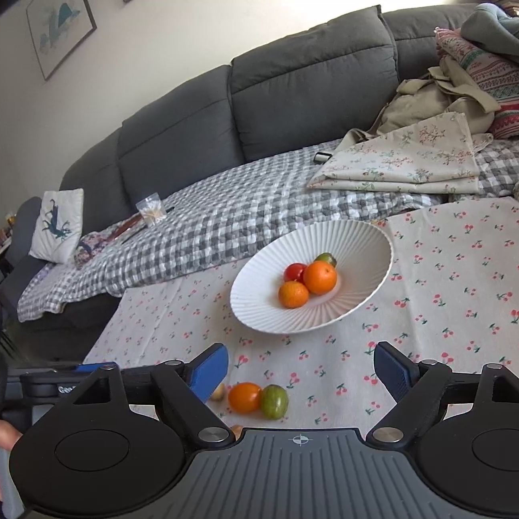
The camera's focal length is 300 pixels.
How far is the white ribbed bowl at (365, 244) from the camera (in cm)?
36.7
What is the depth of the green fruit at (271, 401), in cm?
27.9
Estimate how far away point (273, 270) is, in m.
0.434
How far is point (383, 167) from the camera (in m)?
0.494
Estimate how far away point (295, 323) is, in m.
0.326
